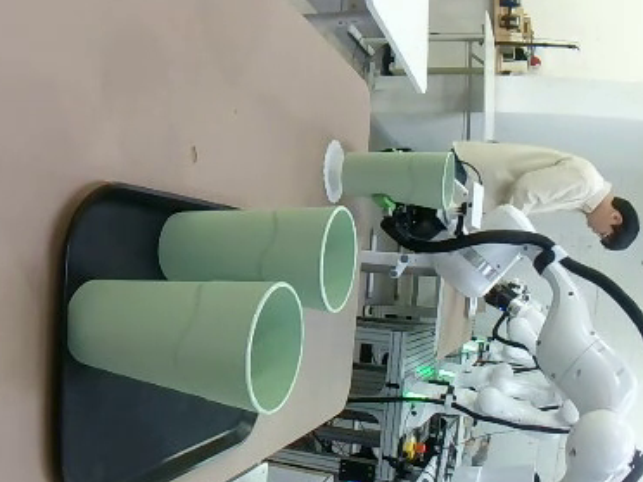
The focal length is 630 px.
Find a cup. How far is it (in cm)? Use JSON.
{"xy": [220, 342], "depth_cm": 37.3}
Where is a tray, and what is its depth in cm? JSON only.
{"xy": [127, 434], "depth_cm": 52.3}
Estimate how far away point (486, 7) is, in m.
3.939
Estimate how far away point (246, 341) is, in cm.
36.7
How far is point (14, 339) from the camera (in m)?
0.394
